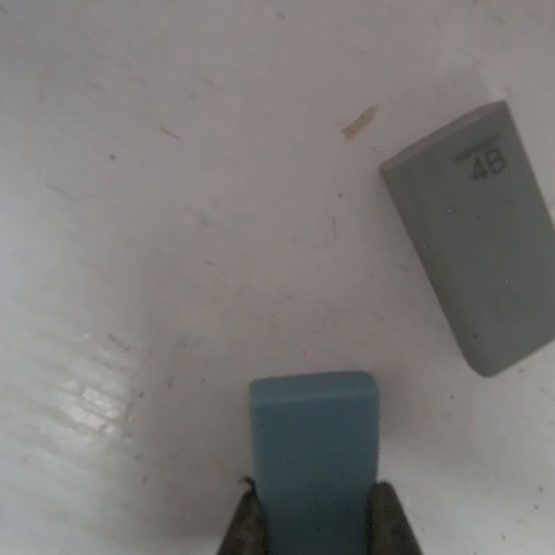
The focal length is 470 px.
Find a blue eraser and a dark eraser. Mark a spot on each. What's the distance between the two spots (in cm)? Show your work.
Blue eraser: at (314, 412), depth ≈ 8.8 cm
Dark eraser: at (461, 182), depth ≈ 8.4 cm
Offset in the image plane ≈ 4.8 cm
Depth offset = 8.8 − 8.4 = 0.4 cm
Straight-line distance = √(offset in the image plane² + depth offset²) = √(4.8² + 0.4²) = 4.8 cm
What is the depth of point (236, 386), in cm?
9.4
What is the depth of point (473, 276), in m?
0.087
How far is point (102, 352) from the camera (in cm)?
9.0
